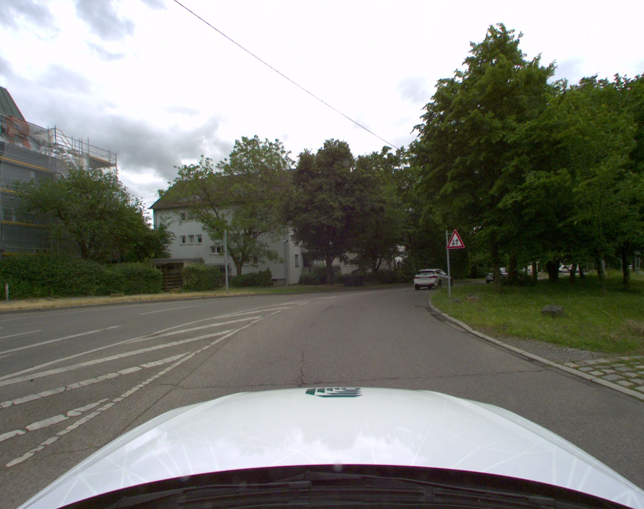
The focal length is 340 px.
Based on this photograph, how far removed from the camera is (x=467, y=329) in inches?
304

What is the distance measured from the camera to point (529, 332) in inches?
262

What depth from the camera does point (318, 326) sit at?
8302mm

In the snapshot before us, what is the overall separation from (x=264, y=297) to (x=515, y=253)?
11.9m

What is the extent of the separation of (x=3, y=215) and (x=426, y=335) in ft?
88.6

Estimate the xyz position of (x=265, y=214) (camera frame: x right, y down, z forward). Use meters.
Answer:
(-5.78, -4.09, 34.98)

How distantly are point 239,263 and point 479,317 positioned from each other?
28491 millimetres

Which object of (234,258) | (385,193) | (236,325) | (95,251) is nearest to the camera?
(236,325)

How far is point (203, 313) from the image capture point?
10741 millimetres

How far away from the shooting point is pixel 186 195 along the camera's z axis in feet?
96.4

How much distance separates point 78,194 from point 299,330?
22610mm

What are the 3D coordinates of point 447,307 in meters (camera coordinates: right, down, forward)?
(3.98, 1.66, 10.55)

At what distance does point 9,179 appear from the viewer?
77.5 ft

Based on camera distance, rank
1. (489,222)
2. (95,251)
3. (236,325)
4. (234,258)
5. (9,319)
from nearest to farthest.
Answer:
(236,325)
(9,319)
(489,222)
(95,251)
(234,258)

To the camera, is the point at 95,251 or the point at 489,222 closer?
the point at 489,222

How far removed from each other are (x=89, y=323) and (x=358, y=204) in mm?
18344

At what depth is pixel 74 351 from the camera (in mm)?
5827

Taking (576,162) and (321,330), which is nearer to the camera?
(321,330)

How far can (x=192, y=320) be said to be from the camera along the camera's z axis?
9161mm

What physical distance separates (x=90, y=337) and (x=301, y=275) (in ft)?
102

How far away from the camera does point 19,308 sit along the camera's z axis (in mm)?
12238

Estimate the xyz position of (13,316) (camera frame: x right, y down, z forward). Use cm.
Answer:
(-942, 188, 1047)

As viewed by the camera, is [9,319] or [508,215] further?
[508,215]
